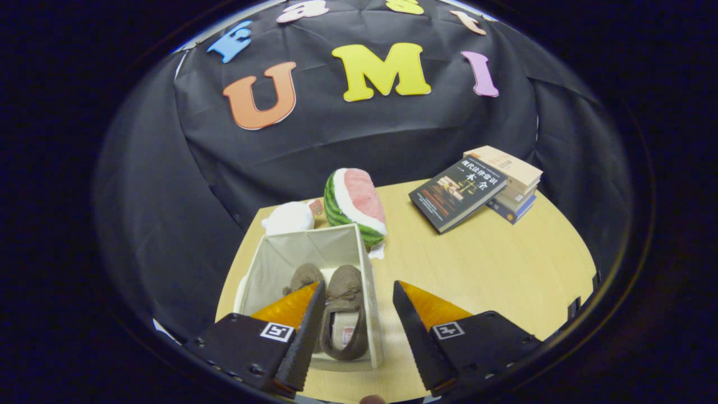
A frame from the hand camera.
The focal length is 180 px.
Planning a pinch grasp on the watermelon-slice plush: how wide is it (cm)? Number only.
Answer: 14.4
If I drew a straight line from the storage box at (325,247) to the cream book at (502,159), how long would it be (cm)? Number only.
Answer: 64.3
Is the watermelon-slice plush or the storage box at (325,247) the nearer one?
Answer: storage box
